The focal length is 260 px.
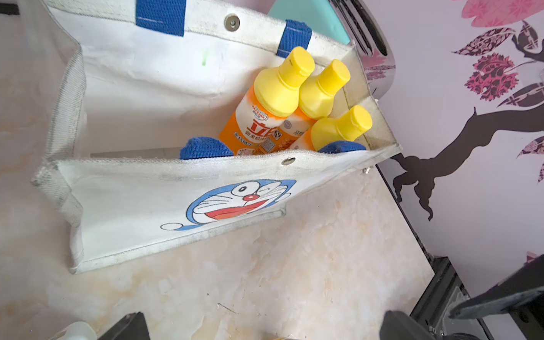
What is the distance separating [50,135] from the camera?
114 mm

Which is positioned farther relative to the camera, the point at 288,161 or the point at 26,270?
the point at 26,270

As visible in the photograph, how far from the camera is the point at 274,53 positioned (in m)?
0.290

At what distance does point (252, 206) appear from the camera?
29.9cm

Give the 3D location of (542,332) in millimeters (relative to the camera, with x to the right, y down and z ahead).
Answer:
(214, 122, 207)

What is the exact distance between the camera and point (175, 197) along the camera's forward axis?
202 mm

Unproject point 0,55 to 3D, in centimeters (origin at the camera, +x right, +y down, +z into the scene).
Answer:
(-35.0, -13.8, 32.3)

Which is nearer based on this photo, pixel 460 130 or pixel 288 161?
pixel 288 161

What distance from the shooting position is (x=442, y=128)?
659 mm

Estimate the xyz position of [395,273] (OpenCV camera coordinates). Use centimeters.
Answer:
(27.4, 21.8, 57.6)

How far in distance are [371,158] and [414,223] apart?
58.5 cm

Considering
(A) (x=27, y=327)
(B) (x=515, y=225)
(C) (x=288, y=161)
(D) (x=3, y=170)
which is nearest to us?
(C) (x=288, y=161)

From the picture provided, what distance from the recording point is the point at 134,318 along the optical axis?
88 millimetres

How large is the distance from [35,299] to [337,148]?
341 mm

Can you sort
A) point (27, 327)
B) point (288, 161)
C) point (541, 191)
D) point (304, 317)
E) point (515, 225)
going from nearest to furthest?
point (288, 161) < point (27, 327) < point (304, 317) < point (541, 191) < point (515, 225)

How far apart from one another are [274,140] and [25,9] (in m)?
0.259

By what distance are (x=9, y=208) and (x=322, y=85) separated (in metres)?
0.371

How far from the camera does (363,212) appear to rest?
0.601 metres

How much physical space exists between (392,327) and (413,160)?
72.9 cm

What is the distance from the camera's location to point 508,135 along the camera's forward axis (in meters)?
0.579

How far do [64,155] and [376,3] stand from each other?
79.2cm

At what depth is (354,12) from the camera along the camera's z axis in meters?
0.506

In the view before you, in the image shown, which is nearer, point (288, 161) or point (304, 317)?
point (288, 161)
